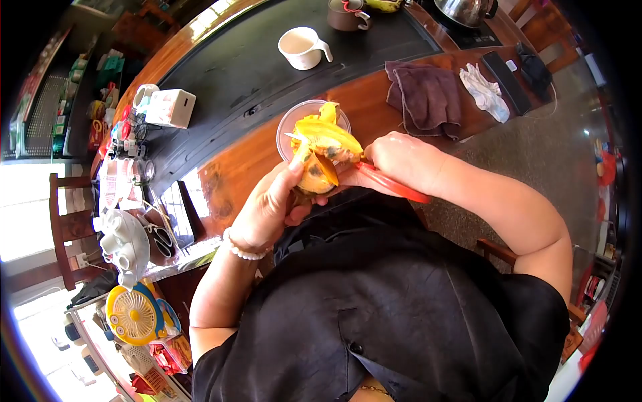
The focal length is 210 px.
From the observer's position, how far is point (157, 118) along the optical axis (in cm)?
36.7

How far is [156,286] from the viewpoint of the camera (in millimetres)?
576

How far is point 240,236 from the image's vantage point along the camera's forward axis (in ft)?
0.733

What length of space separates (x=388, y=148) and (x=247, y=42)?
0.457 meters

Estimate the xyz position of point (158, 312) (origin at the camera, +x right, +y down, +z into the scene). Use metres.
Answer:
(-0.614, 0.423, 0.555)

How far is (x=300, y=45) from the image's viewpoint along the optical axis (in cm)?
32.7

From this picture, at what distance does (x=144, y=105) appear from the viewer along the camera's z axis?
14.73 inches

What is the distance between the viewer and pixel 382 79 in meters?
0.319

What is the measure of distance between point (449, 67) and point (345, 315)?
47.2 cm

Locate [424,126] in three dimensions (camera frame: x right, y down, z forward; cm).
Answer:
(19.5, -13.8, 30.6)

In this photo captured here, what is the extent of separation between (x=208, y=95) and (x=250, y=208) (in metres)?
0.390

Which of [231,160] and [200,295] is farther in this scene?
[231,160]

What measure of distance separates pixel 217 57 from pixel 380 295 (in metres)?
0.624

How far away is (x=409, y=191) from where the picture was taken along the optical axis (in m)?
0.203

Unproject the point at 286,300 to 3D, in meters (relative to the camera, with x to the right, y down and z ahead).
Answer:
(-0.033, 0.113, 0.224)

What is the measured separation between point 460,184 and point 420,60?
0.302 metres

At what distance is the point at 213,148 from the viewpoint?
1.355ft

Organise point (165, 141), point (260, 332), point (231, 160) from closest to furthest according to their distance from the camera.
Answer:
point (260, 332) → point (231, 160) → point (165, 141)

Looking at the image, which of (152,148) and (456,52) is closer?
(456,52)

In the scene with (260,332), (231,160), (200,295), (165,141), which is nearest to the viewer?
(260,332)

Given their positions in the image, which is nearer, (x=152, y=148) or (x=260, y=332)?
(x=260, y=332)

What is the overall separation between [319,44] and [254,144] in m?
0.229

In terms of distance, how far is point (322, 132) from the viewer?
0.803ft
